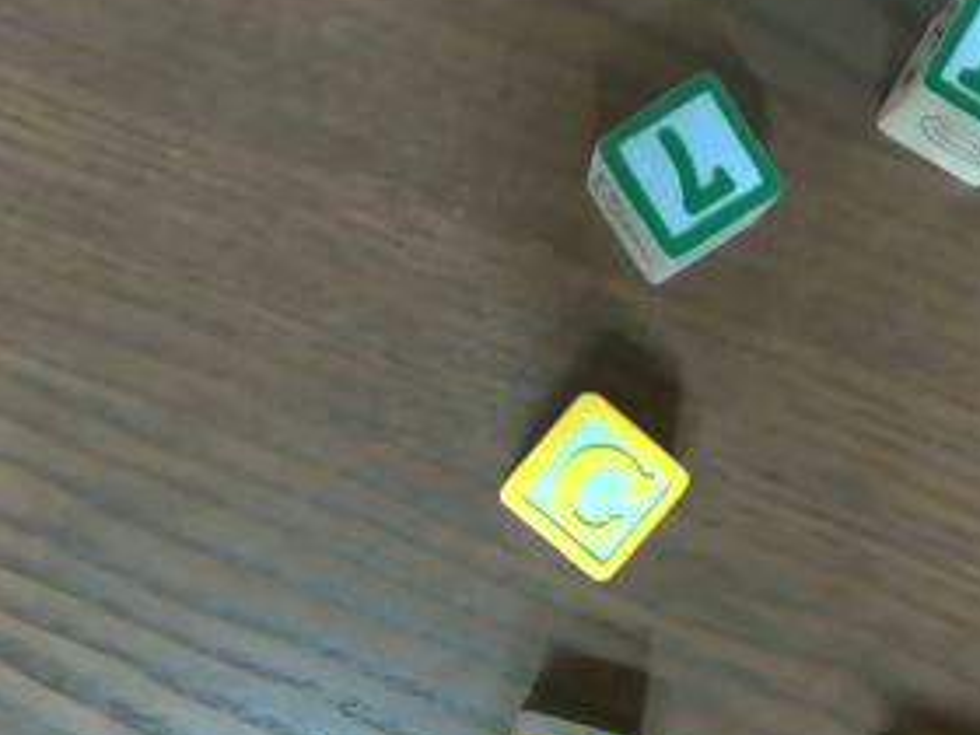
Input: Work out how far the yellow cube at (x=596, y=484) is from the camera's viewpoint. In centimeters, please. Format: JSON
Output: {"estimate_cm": 24}
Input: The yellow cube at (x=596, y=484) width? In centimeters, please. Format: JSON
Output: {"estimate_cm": 3}
